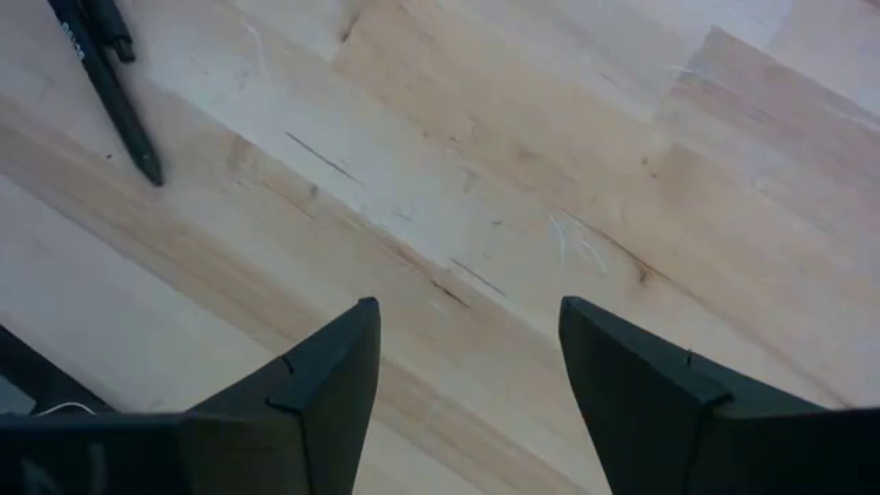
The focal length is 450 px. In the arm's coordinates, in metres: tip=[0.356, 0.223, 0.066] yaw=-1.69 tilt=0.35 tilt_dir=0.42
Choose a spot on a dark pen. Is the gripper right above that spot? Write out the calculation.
Dark pen: at (92, 26)
Spot straight below the gripper: (500, 284)
Gap right in the image ≈ -0.181 m
Gap up in the image ≈ 0.112 m
Image right, in the arm's axes = (cos(yaw), sin(yaw)) = (cos(-1.69), sin(-1.69)) = (-0.119, -0.993)
Image up, in the arm's axes = (-sin(yaw), cos(yaw)) = (0.993, -0.119)
Move = gap right × image right + gap up × image up = -0.181 × (-0.119, -0.993) + 0.112 × (0.993, -0.119) = (0.133, 0.166) m
Goal = tip + move = (0.356, 0.223) + (0.133, 0.166) = (0.489, 0.389) m
Distance to move = √(0.133² + 0.166²) = 0.213 m
Lined up (within 0.02 m)? 0.213 ≥ 0.02, so no
